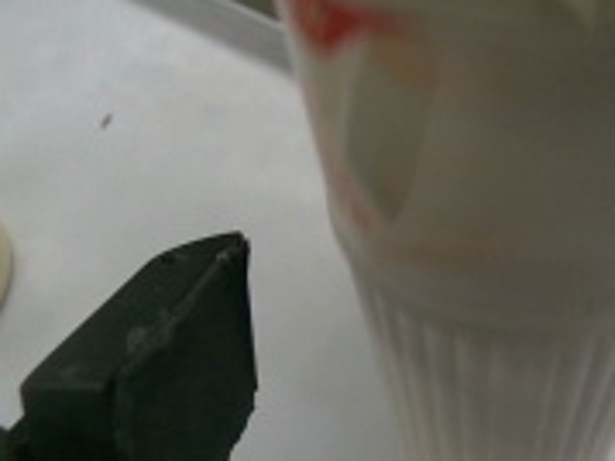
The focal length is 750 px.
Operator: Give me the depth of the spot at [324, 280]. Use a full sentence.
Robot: From the look of it, the spot at [324, 280] is 9.3 in from the camera.
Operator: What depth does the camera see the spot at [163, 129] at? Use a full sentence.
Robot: The estimated depth of the spot at [163, 129] from the camera is 11.3 in.
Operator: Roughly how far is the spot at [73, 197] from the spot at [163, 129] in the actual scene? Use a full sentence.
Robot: A string stretched from the spot at [73, 197] to the spot at [163, 129] would measure 1.5 in.
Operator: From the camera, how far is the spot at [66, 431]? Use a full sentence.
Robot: The spot at [66, 431] lies at roughly 2.8 in from the camera.
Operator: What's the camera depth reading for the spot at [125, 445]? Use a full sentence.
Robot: Seen from the camera, the spot at [125, 445] lies at a depth of 2.8 in.
